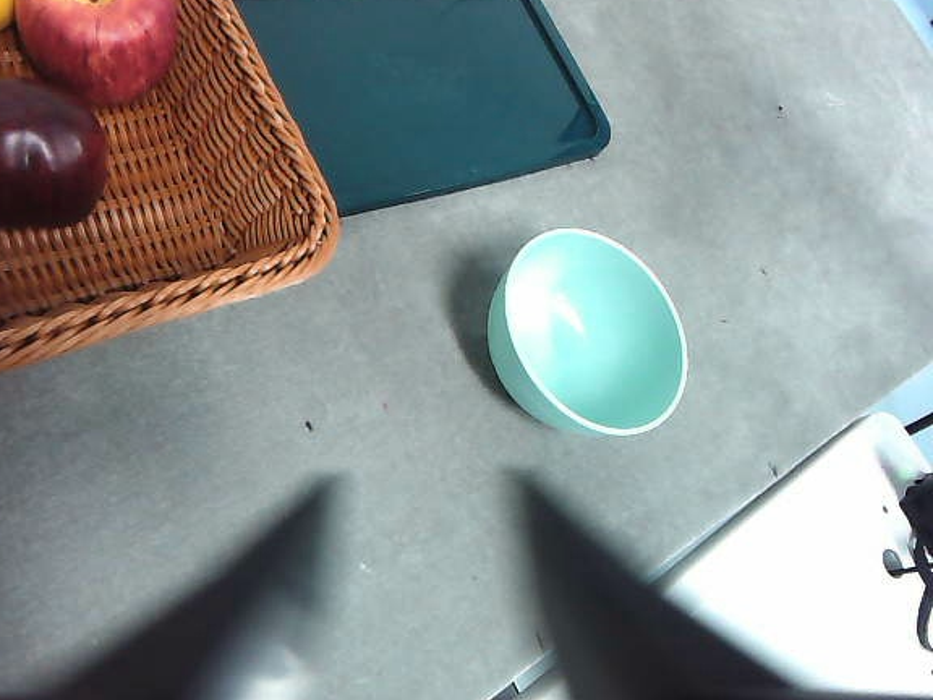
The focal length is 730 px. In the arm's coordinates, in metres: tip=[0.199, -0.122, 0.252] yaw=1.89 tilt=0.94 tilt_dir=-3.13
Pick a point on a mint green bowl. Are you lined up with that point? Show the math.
Mint green bowl: at (590, 331)
Where the gripper would land if lowered straight down: (218, 640)
Offset right in the image ≈ 0.205 m
Offset up in the image ≈ 0.188 m
Image right, in the arm's axes = (cos(yaw), sin(yaw)) = (cos(1.89), sin(1.89)) = (-0.314, 0.949)
Image up, in the arm's axes = (-sin(yaw), cos(yaw)) = (-0.949, -0.314)
Move = offset right × image right + offset up × image up = 0.205 × (-0.314, 0.949) + 0.188 × (-0.949, -0.314) = (-0.243, 0.136) m
Target = tip + move = (0.199, -0.122) + (-0.243, 0.136) = (-0.044, 0.014) m
Distance to move = √((-0.243)² + 0.136²) = 0.278 m
Lined up (within 0.02 m)? 0.278 ≥ 0.02, so no
